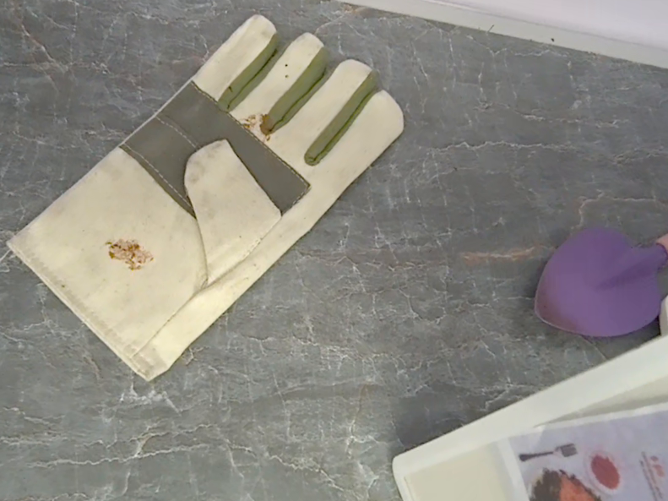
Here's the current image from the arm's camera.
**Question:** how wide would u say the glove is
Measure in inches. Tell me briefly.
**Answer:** That'd be about 5.2 in.

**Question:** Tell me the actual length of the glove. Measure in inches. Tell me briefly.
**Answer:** 9.4 in end to end.

